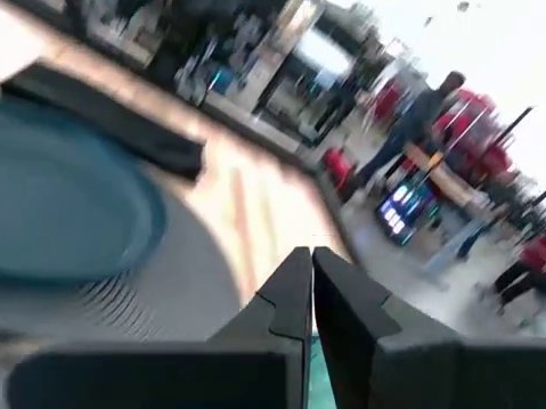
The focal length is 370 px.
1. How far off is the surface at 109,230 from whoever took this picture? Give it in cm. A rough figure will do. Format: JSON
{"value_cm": 30}
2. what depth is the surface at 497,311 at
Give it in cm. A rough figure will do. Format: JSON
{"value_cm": 315}
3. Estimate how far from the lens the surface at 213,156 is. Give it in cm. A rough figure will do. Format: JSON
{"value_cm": 56}
